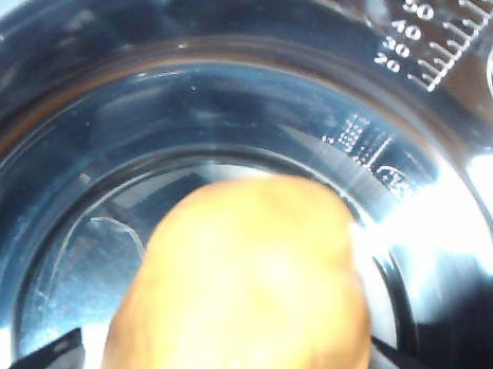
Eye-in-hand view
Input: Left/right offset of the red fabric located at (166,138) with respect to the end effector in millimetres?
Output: not in the image
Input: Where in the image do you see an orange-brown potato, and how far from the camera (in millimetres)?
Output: (237,324), 94 mm
